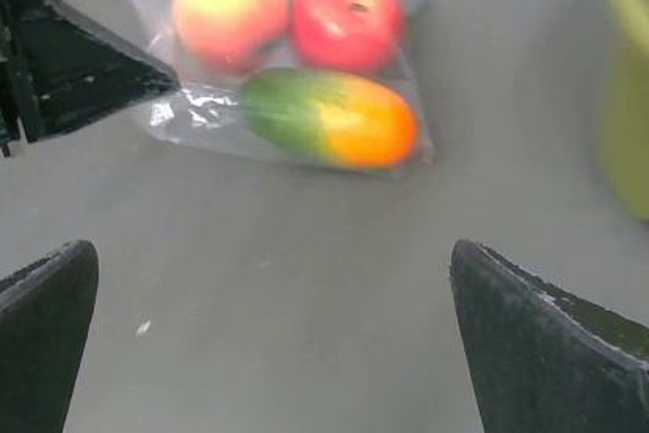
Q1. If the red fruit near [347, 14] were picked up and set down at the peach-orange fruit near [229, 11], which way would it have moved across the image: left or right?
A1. left

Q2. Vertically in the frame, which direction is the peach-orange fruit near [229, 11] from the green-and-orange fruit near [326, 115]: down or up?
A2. up

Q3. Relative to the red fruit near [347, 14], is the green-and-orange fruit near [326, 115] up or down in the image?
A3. down

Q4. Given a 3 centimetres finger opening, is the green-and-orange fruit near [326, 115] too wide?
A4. yes

